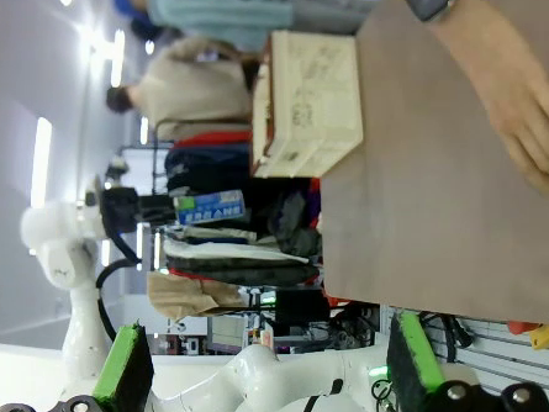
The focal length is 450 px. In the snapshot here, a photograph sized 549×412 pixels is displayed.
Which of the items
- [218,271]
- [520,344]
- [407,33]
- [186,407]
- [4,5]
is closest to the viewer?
[520,344]

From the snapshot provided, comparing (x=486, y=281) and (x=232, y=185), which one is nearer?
(x=486, y=281)

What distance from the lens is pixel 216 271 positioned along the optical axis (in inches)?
72.11

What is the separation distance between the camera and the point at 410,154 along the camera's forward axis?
721 mm

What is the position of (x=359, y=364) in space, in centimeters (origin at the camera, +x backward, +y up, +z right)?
(-94.4, -35.1, 19.0)

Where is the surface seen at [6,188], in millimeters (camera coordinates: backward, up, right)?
(-2273, 92, -1540)

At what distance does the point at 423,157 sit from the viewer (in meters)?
0.673

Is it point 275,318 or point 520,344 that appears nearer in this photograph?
point 520,344

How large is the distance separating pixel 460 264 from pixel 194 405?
0.648 metres

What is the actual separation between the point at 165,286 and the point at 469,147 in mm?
1567

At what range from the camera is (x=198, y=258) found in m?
1.838

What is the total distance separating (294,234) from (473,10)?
1.582 meters

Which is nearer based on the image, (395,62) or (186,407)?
(395,62)

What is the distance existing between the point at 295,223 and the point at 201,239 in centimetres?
43.3

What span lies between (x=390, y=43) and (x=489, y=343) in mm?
558

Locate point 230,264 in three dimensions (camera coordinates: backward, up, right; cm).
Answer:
(-185.1, -24.4, -18.4)

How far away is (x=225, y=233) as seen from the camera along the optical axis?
1.970 meters

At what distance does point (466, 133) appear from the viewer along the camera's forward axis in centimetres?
54.9

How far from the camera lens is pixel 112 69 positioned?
385.0cm

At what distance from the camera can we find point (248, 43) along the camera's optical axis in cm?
206.9

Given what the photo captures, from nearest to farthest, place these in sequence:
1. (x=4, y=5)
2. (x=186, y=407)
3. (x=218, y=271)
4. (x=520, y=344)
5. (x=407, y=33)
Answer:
(x=520, y=344)
(x=407, y=33)
(x=186, y=407)
(x=218, y=271)
(x=4, y=5)

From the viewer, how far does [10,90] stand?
2327 millimetres

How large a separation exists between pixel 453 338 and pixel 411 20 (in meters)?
0.561
